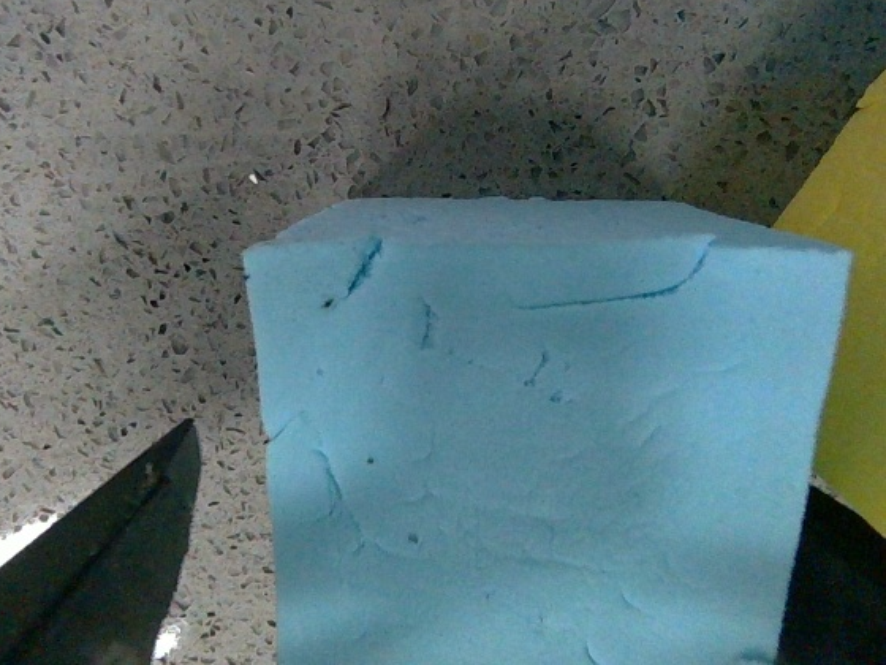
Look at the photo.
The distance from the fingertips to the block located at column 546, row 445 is 3.5 centimetres.
